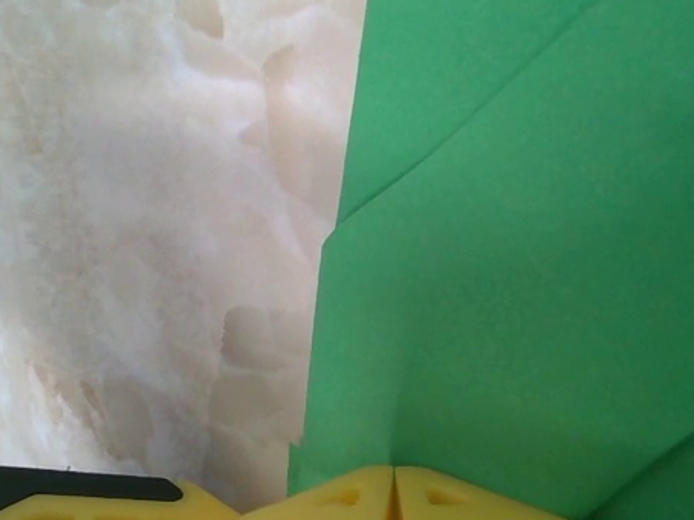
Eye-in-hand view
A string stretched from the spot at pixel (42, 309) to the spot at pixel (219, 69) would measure 11.6 cm.
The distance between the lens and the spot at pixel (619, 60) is 5.7 cm.
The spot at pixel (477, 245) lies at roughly 7.2 cm from the camera.
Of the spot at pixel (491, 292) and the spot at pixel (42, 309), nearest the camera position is the spot at pixel (491, 292).
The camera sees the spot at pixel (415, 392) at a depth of 8.4 cm.
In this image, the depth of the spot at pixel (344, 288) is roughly 9.0 cm.
